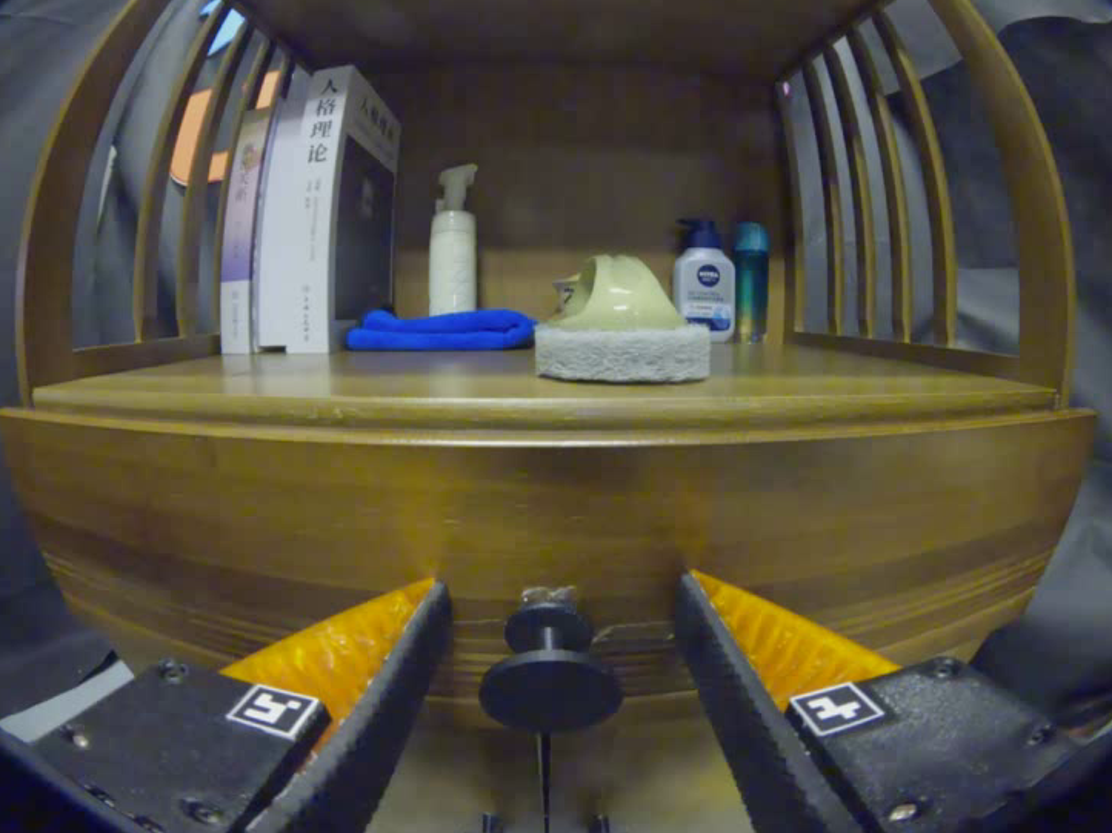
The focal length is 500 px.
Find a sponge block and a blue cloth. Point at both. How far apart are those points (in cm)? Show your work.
Sponge block: pixel (665, 352), depth: about 17.3 cm
Blue cloth: pixel (494, 329), depth: about 34.9 cm
Gap in the image plane: about 9.3 cm
Depth gap = 34.9 - 17.3 = 17.6 cm
Distance = sqrt(gap in the image plane^2 + depth gap^2) = sqrt(9.3^2 + 17.6^2) = 19.9 cm
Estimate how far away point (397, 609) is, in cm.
11.9
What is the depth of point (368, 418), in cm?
14.4
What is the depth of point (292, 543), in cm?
13.7
